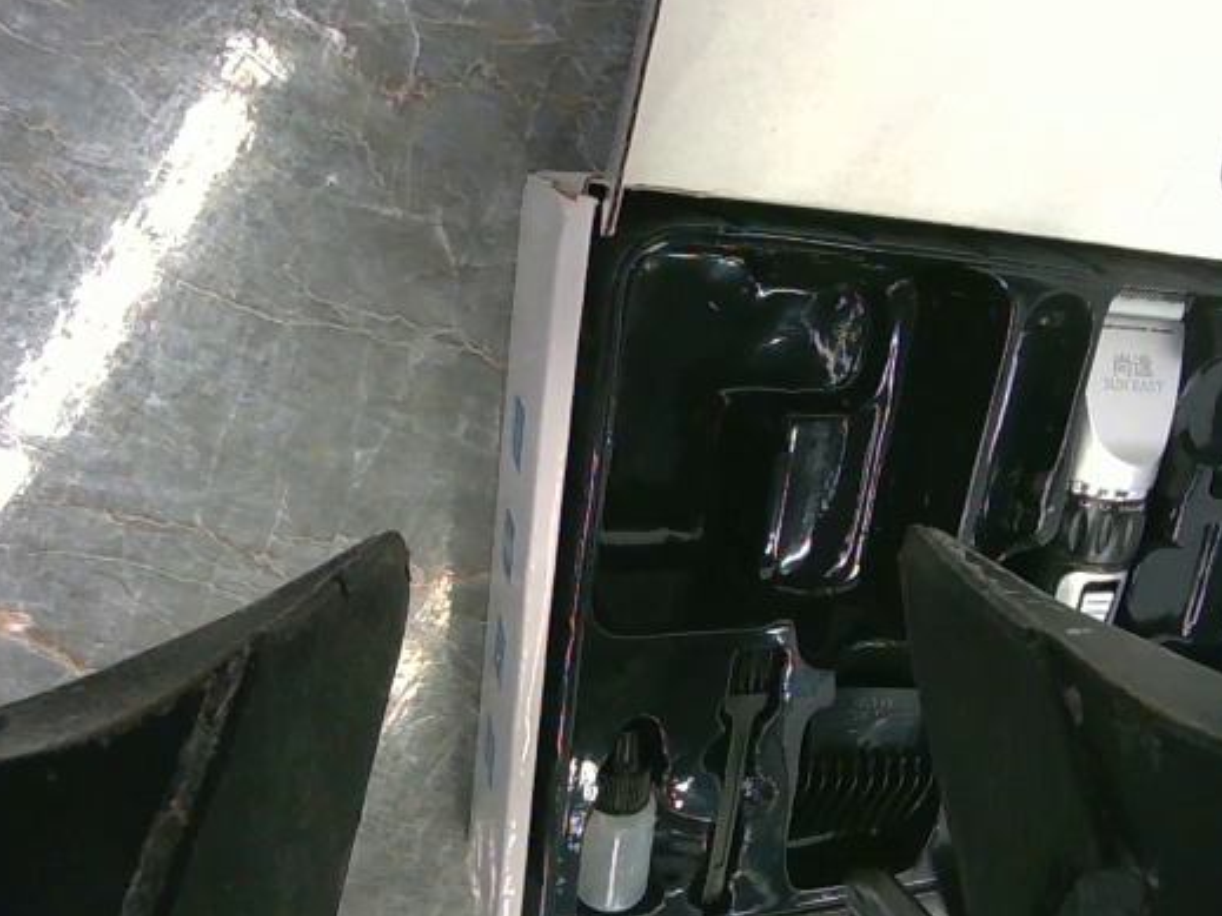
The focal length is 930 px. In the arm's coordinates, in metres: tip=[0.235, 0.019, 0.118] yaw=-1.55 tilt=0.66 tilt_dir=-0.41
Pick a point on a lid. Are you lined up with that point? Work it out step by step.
Lid: at (1112, 57)
Going straight down, the gripper lands at: (576, 454)
Offset right in the image ≈ 0.108 m
Offset up in the image ≈ 0.082 m
Image right, in the arm's axes = (cos(yaw), sin(yaw)) = (cos(-1.55), sin(-1.55)) = (0.021, -1.000)
Image up, in the arm's axes = (-sin(yaw), cos(yaw)) = (1.000, 0.021)
Move = offset right · image right + offset up · image up = 0.108 · (0.021, -1.000) + 0.082 · (1.000, 0.021) = (0.084, -0.106) m
Target = tip + move = (0.235, 0.019) + (0.084, -0.106) = (0.319, -0.087) m
Length of the move = √(0.084² + (-0.106)²) = 0.135 m
Lined up (within 0.02 m)? 0.135 ≥ 0.02, so no
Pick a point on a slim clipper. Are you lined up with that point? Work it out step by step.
Slim clipper: at (1124, 427)
Going straight down, the gripper lands at: (576, 454)
Offset right in the image ≈ 0.159 m
Offset up in the image ≈ -0.010 m, after correcting for the viewing angle (in raw pixels, the point is above the landing spot)
Image right, in the arm's axes = (cos(yaw), sin(yaw)) = (cos(-1.55), sin(-1.55)) = (0.021, -1.000)
Image up, in the arm's axes = (-sin(yaw), cos(yaw)) = (1.000, 0.021)
Move = offset right · image right + offset up · image up = 0.159 · (0.021, -1.000) + (-0.010) · (1.000, 0.021) = (-0.007, -0.159) m
Target = tip + move = (0.235, 0.019) + (-0.007, -0.159) = (0.228, -0.140) m
Length of the move = √((-0.007)² + (-0.159)²) = 0.159 m
Lined up (within 0.02 m)? 0.159 ≥ 0.02, so no
